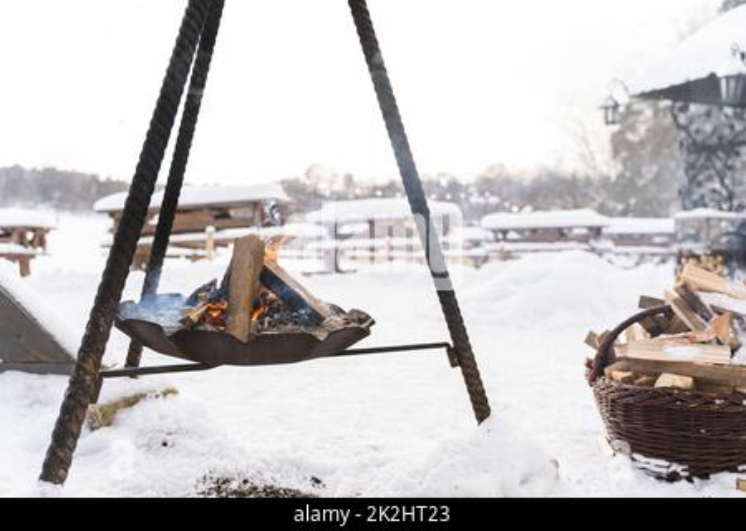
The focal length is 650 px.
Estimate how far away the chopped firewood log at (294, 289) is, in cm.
285.5
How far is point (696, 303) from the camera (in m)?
3.59
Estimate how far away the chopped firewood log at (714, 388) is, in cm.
312.3
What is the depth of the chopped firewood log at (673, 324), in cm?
374.5
